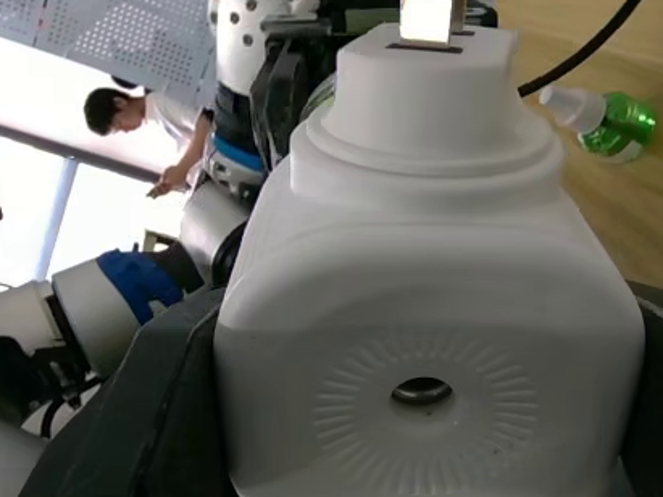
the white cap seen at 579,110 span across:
1.0 inches.
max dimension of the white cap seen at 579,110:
1.5 inches.
